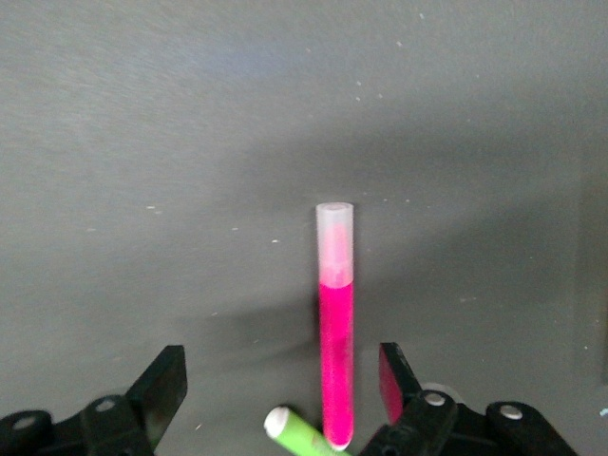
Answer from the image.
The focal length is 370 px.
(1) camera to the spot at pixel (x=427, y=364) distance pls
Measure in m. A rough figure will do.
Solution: About 0.20m.
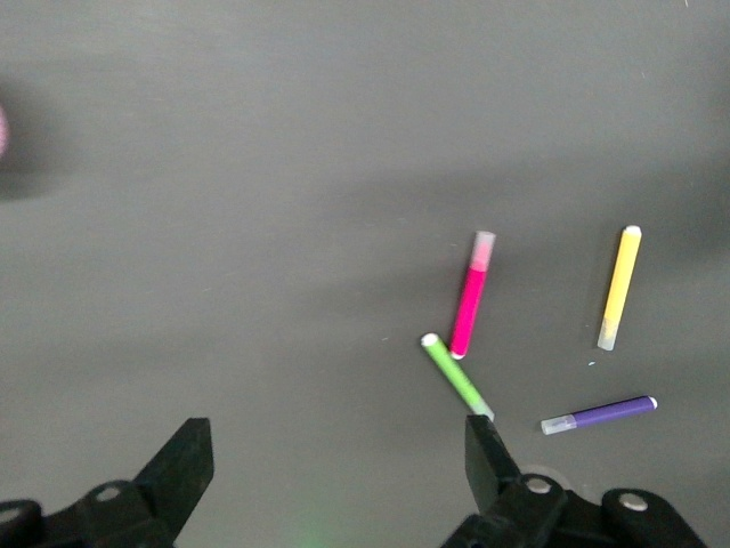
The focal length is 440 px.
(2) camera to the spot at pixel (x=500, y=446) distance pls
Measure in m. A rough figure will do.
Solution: About 0.13m.
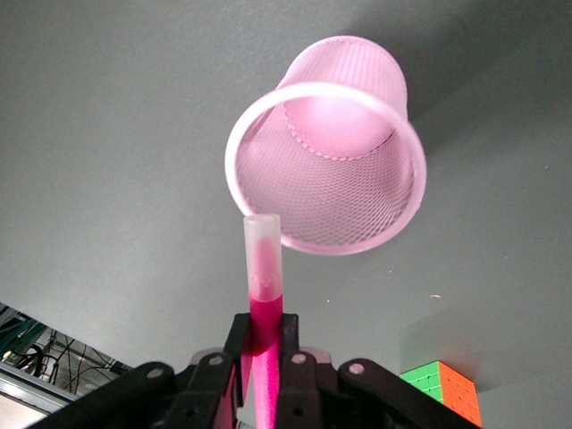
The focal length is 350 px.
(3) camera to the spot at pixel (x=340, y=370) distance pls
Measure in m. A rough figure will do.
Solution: About 0.11m.
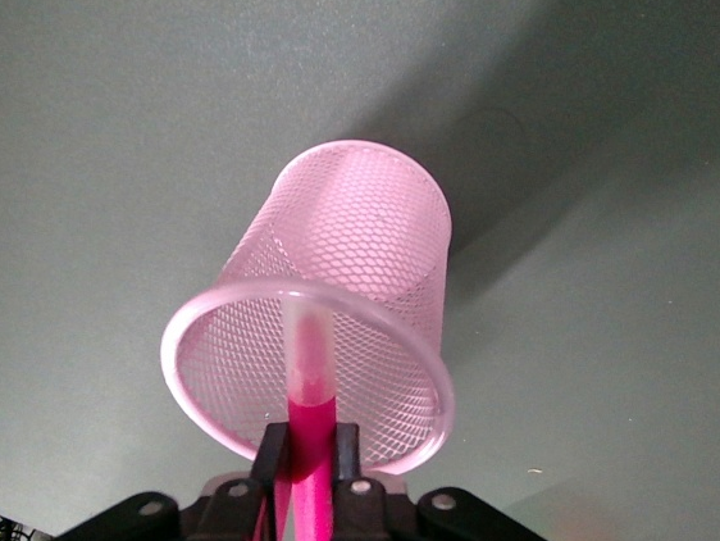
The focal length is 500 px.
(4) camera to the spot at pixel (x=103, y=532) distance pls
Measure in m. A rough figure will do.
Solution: About 0.10m.
